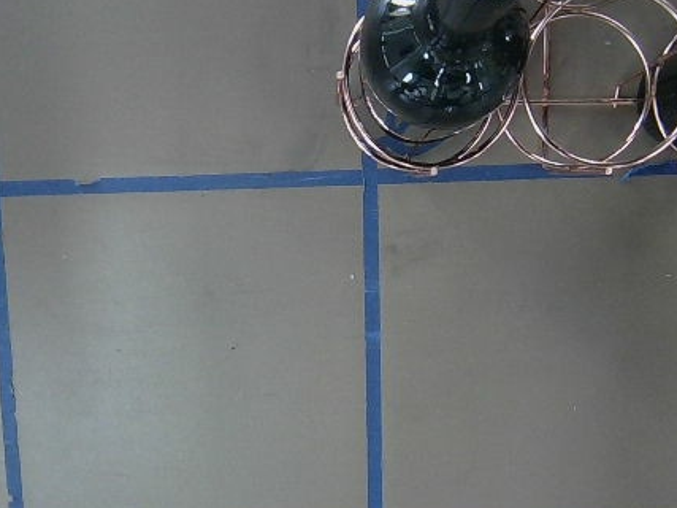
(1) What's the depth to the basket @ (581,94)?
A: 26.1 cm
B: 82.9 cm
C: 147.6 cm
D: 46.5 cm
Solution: D
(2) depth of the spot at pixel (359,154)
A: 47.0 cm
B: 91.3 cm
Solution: A
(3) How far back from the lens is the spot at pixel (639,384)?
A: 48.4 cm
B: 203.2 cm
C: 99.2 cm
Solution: A
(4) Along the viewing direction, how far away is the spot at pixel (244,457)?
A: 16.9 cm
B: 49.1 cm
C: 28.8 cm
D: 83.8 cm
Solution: B
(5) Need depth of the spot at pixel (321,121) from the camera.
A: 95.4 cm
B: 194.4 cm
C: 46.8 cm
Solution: C
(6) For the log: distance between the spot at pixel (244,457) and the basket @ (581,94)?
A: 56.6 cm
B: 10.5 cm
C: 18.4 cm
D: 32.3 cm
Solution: D
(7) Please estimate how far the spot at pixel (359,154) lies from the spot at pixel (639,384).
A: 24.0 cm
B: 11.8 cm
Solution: A
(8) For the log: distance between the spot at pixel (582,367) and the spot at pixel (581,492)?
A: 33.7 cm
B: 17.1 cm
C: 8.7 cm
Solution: C
